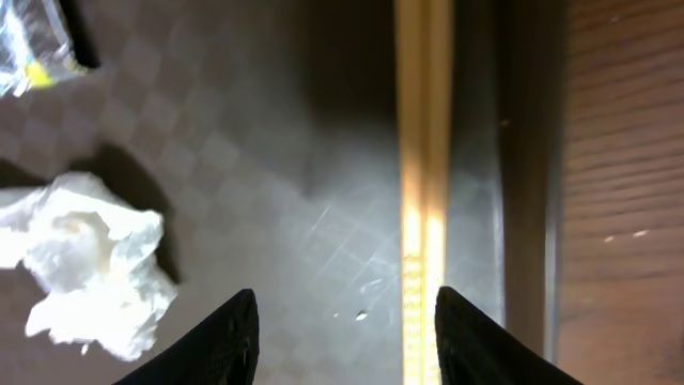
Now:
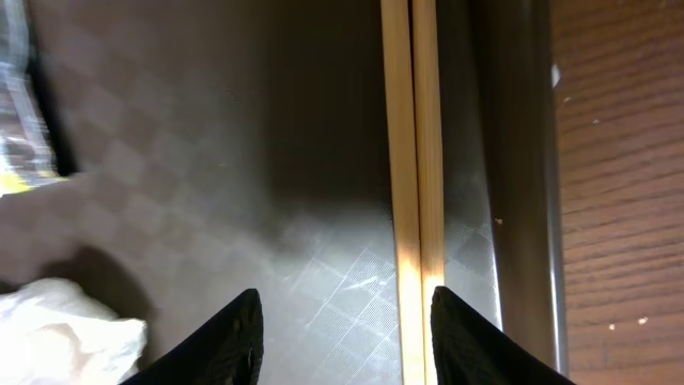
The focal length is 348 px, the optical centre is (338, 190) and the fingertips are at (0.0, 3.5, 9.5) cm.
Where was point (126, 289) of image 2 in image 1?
[145, 187]
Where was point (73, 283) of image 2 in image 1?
[97, 178]
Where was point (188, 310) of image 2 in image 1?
[201, 211]
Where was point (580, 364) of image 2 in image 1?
[574, 276]
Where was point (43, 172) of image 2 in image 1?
[64, 63]
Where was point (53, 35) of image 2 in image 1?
out of view
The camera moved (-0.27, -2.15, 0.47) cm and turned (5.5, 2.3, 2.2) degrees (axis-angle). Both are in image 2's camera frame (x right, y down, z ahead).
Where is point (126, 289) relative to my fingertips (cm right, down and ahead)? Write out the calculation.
Match in image 1: (145, 187)
Lens distortion: small
With the camera's turn undone = (145, 187) rotated by (-5.5, -2.3, -2.2) degrees = (126, 229)
Disparity in y = 229 − 289 = -60 px
Pixels from centre = 229 − 190 = 39 px
Depth = (focal length × move down − pixels from centre × move ahead) / disparity = (348 × (-2.15) − 39 × 0.47) / (-60) = (-748.2 − 18.33) / (-60) = -766.53 / (-60) = 12.8 cm
Right of the camera = (x − centre x) × depth / focal length = (126 − 338) × 12.8 / 348 = -7.8 cm
Down from the camera = (y − centre y) × depth / focal length = (289 − 190) × 12.8 / 348 = 3.6 cm
From the fingertips = (right, down, depth) − fingertips = (-7.8, 3.6, 12.8) − (0.0, 3.5, 9.5) = (-7.8, 0.1, 3.3) cm
Would the fingertips close on that exact spot? no
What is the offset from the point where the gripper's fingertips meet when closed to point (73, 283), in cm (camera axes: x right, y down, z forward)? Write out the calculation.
Match in image 1: (97, 178)
Lens distortion: small
With the camera's turn undone = (97, 178) rotated by (-5.5, -2.3, -2.2) degrees = (75, 221)
Disparity in y = 221 − 283 = -62 px
Pixels from centre = 221 − 190 = 31 px
Depth = (focal length × move down − pixels from centre × move ahead) / disparity = (348 × (-2.15) − 31 × 0.47) / (-62) = (-748.2 − 14.57) / (-62) = -762.77 / (-62) = 12.3 cm
Right of the camera = (x − centre x) × depth / focal length = (73 − 338) × 12.3 / 348 = -9.4 cm
Down from the camera = (y − centre y) × depth / focal length = (283 − 190) × 12.3 / 348 = 3.3 cm
From the fingertips = (right, down, depth) − fingertips = (-9.4, 3.3, 12.3) − (0.0, 3.5, 9.5) = (-9.4, -0.2, 2.8) cm
Would the fingertips close on that exact spot? no
